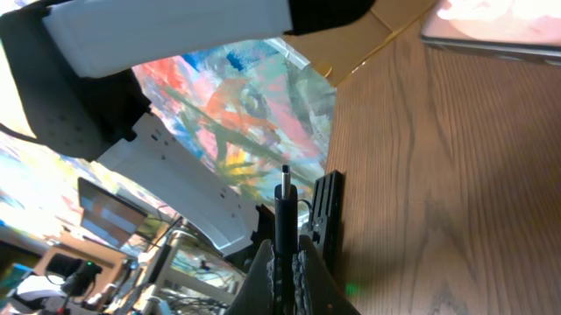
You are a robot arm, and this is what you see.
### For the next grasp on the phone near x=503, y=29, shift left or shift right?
right

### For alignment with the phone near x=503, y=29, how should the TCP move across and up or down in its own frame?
6.2 centimetres to the right, 7.1 centimetres up

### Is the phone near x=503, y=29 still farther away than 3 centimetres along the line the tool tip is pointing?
no

